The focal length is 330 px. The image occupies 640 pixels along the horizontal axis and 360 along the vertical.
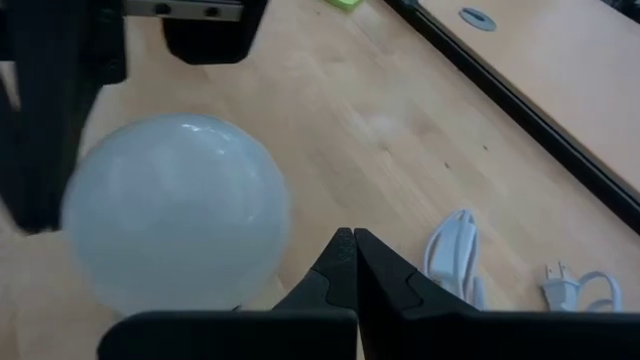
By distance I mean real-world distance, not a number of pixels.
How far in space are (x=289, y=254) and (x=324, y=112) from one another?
6.48 inches

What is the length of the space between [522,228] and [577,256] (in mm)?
57

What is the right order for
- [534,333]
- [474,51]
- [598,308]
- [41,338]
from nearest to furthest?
[534,333]
[41,338]
[598,308]
[474,51]

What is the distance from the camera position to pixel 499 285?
269 millimetres

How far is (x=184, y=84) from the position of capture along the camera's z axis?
0.323 meters

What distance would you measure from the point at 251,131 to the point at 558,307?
29.8cm

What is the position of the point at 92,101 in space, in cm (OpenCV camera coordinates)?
(-9.1, -3.1, 13.1)

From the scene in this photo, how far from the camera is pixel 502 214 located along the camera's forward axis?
0.320 metres

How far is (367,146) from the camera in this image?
331 millimetres

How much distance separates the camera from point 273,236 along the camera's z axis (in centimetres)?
10.6

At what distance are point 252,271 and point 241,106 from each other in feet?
0.804

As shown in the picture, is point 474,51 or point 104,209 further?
point 474,51

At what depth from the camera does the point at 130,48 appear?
1.099 ft

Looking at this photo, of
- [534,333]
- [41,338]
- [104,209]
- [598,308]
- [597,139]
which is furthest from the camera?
[597,139]

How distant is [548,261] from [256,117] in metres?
0.305

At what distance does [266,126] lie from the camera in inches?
12.37

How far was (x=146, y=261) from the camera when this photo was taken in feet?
0.307

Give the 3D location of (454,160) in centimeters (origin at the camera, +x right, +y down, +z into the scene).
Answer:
(14.4, -2.1, 35.0)

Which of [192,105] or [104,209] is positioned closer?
[104,209]

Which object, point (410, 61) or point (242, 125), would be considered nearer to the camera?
point (242, 125)

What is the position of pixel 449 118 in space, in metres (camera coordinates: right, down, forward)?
(0.155, -0.074, 0.394)

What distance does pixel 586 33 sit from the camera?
712 millimetres

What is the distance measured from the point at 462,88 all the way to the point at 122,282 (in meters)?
0.457
